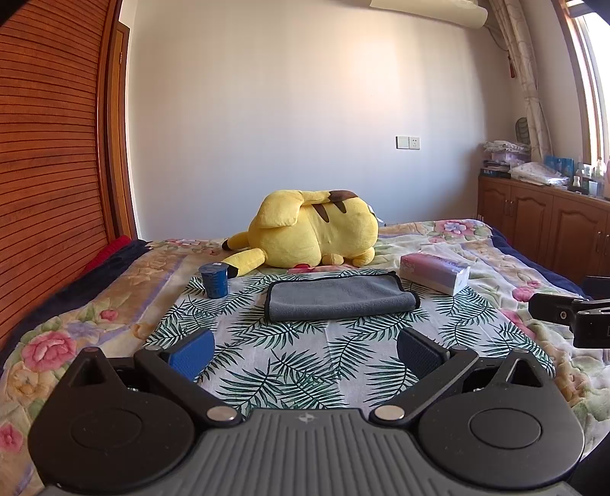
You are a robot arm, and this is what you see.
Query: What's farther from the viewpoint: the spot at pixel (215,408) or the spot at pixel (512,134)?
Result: The spot at pixel (512,134), I'd say.
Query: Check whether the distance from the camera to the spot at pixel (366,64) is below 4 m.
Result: Yes.
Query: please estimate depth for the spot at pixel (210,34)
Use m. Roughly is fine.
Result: About 1.3 m from the camera.
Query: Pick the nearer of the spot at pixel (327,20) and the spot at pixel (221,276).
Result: The nearer one is the spot at pixel (221,276).
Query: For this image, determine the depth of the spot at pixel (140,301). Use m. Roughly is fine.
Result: Approximately 0.6 m.
